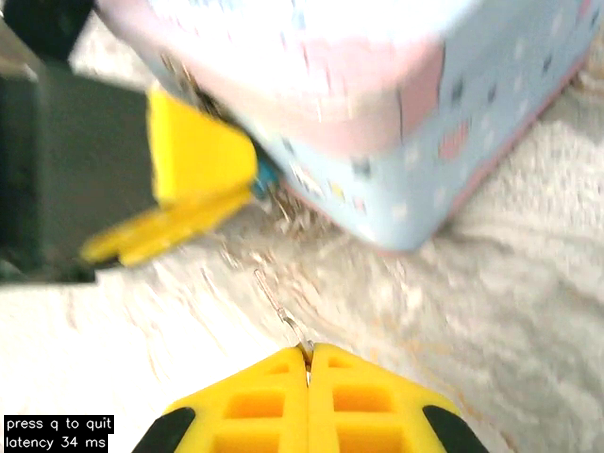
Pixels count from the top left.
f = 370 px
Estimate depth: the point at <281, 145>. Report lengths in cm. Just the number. 11.4
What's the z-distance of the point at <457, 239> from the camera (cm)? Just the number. 15.1
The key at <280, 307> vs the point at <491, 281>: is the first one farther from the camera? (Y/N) Y
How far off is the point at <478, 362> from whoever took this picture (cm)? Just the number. 13.2
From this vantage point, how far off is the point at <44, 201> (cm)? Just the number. 10.0
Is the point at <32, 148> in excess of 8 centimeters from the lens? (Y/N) Y
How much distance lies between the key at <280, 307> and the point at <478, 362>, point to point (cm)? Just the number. 8.9
